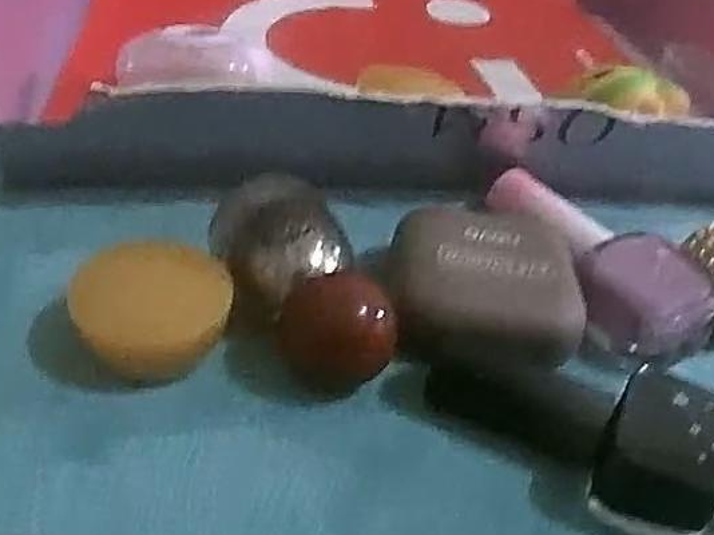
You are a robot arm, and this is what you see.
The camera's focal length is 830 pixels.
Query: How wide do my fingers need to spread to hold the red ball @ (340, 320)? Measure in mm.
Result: Around 27 millimeters across.
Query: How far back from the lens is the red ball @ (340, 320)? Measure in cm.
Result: Roughly 17.8 centimeters.
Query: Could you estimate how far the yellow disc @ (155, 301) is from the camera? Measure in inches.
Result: That's 7.0 inches.
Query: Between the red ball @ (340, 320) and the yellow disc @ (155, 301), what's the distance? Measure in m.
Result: Estimated: 0.041 meters.
